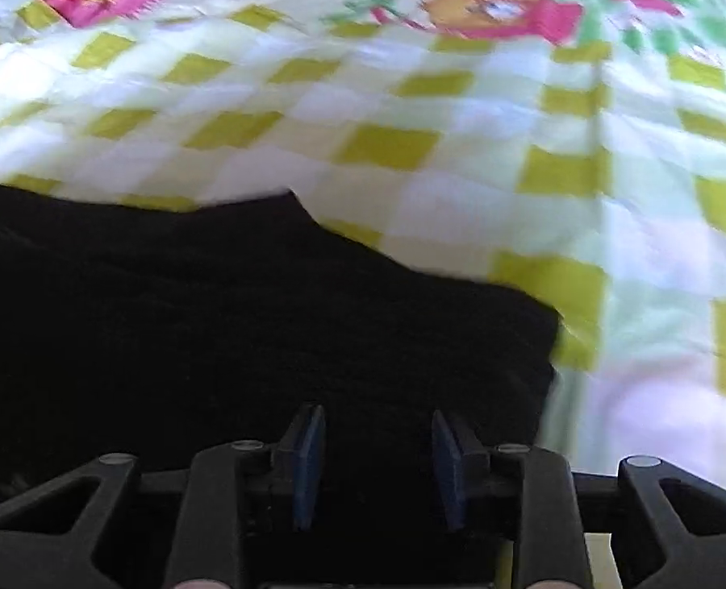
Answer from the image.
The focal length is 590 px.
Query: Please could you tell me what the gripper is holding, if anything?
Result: The gripper's jaws are open and it does not appear to be holding anything.
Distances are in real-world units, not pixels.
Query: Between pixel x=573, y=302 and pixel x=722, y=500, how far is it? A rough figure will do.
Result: ~189 mm.
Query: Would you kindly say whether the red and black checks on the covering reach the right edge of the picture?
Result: The checks do reach the right edge, but they are yellow-green and white rather than red and black.
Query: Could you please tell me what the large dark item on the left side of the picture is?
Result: It is a piece of black fabric.
